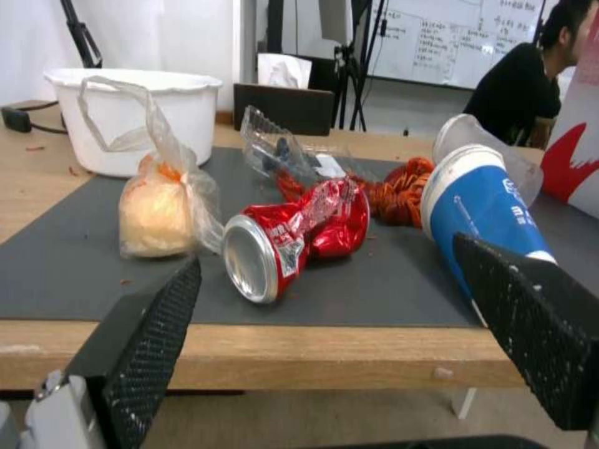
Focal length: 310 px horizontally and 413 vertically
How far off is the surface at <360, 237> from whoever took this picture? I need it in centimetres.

28.2 cm

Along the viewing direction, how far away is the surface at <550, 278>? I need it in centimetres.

8.3 cm

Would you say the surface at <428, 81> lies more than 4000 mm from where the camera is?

no

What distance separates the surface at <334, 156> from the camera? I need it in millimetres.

582 mm

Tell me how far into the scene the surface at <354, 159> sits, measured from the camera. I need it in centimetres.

59.4 cm

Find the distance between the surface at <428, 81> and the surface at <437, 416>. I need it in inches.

81.6 in

